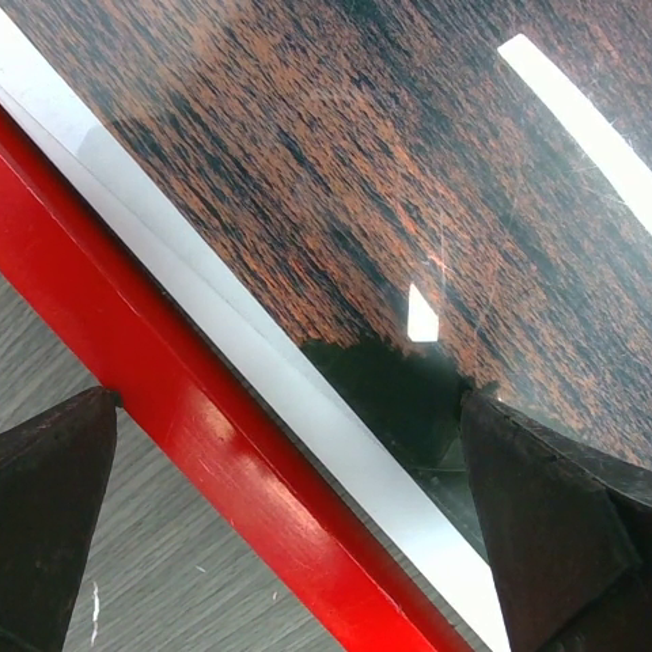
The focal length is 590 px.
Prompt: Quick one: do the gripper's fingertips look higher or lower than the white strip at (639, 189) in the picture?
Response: Lower.

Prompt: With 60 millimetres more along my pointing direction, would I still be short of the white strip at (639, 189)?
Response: Nope

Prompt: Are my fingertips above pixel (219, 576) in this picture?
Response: Yep.

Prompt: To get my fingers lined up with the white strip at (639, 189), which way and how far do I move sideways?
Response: 0.082 metres to the right.

